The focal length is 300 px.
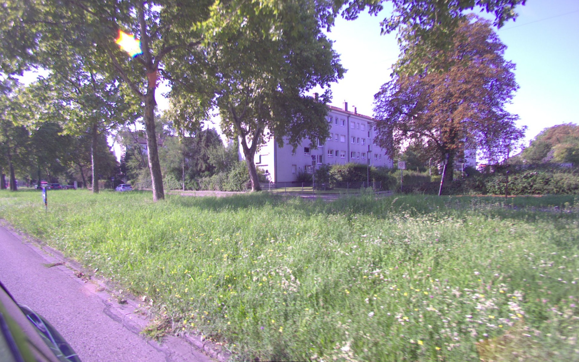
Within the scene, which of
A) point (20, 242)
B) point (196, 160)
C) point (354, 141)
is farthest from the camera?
point (354, 141)

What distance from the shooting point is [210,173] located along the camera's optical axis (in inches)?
1757

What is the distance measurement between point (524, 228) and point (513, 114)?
24.0 metres

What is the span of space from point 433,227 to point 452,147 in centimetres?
2217

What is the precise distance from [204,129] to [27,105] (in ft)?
82.2

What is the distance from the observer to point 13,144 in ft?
157

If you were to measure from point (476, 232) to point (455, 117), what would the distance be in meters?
18.2

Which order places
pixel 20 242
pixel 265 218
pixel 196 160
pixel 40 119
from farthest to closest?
1. pixel 196 160
2. pixel 40 119
3. pixel 20 242
4. pixel 265 218

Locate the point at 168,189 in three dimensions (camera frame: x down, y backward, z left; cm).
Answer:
(155, -5239, 2035)

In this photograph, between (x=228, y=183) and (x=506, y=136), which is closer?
(x=506, y=136)

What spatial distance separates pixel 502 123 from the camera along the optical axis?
22380 millimetres

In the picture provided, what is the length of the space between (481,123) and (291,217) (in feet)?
62.1

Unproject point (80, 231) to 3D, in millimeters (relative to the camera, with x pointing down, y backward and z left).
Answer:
(1204, -7177, 4875)

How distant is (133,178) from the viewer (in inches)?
2723

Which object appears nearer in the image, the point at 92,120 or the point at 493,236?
the point at 493,236

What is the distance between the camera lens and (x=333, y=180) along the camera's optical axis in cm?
3503

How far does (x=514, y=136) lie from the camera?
74.5 ft

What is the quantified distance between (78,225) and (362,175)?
33.7 meters

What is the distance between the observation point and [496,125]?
72.4 ft

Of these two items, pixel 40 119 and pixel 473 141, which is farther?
pixel 473 141

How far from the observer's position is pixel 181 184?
4899 cm

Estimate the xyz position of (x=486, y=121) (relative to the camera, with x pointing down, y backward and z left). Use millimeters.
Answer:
(-4083, -21455, -14401)

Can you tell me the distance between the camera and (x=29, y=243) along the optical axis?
7664 mm
